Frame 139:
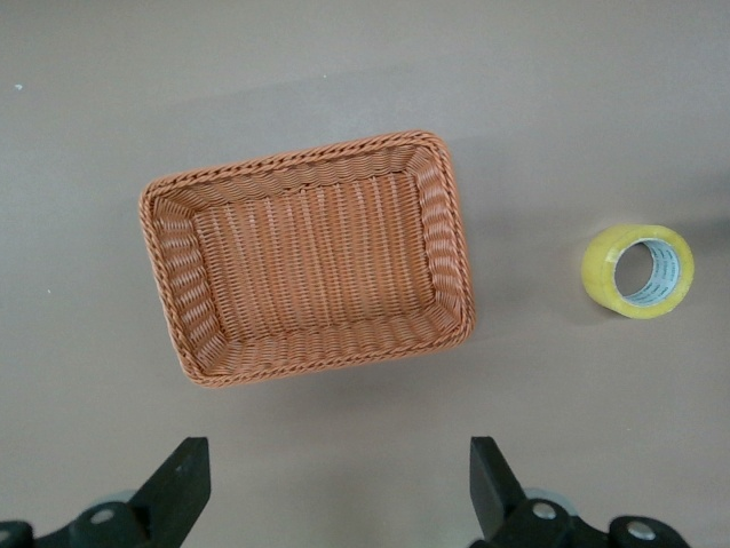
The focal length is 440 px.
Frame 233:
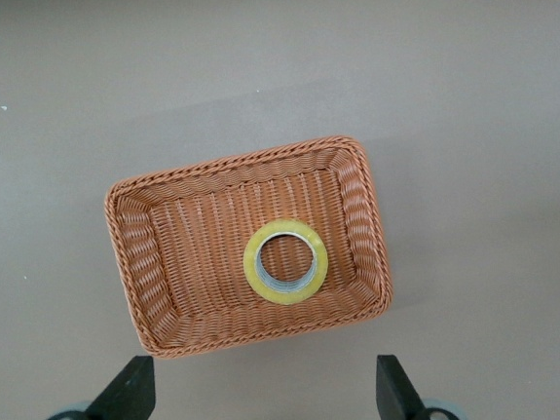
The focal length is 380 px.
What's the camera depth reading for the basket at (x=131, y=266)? 49.7 cm
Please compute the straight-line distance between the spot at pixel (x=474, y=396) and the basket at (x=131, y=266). 53.6 cm
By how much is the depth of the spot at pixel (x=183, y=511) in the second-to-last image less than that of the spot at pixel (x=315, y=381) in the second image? 42.7 cm
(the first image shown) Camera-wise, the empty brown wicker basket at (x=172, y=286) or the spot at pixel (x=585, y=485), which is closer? The empty brown wicker basket at (x=172, y=286)
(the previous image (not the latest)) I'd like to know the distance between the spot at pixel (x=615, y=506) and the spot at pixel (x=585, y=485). 5.4 cm
